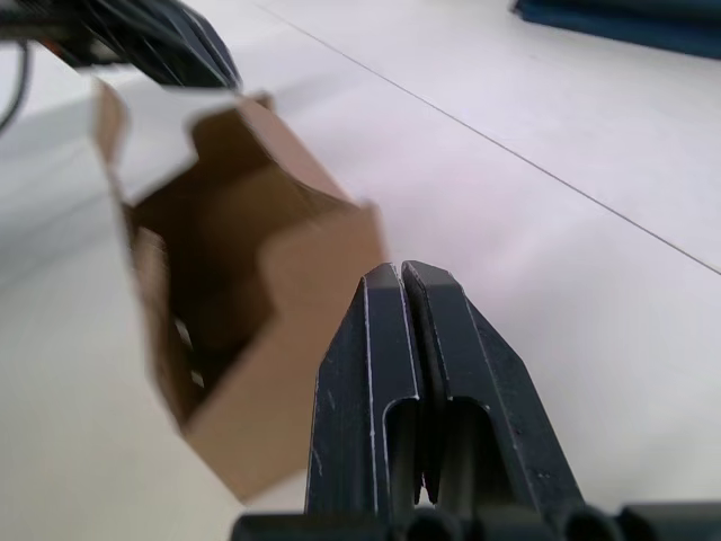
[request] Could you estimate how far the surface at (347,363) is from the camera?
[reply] 0.066 m
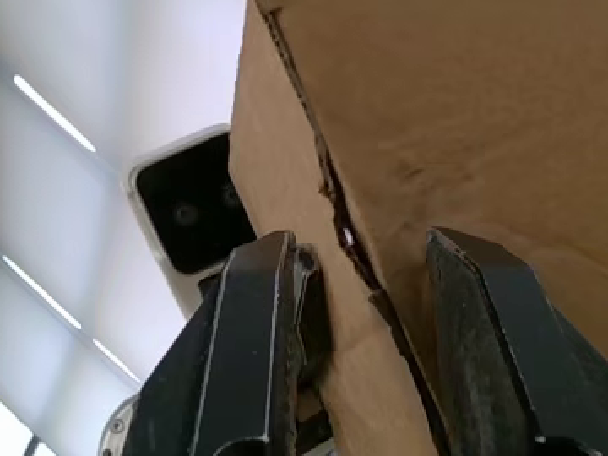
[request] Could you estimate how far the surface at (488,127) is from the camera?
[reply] 0.113 m
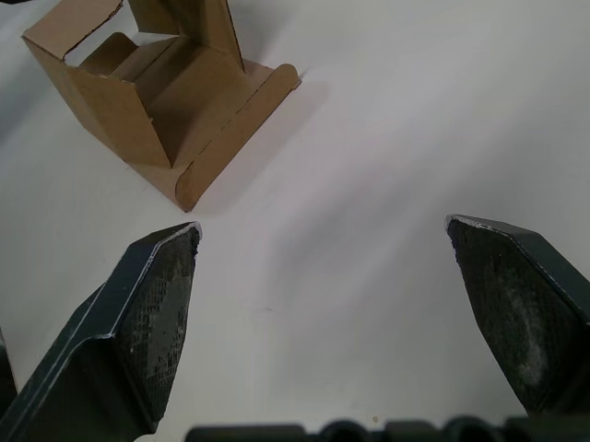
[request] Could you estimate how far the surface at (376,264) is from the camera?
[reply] 0.150 m
